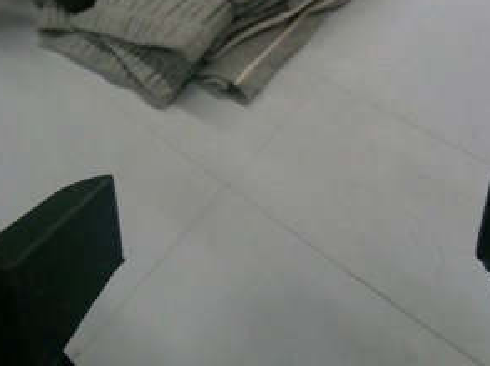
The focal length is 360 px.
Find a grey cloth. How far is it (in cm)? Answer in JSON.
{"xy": [208, 22], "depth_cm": 19.9}
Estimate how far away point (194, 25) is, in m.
0.200
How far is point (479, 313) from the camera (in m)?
0.158
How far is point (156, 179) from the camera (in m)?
0.204
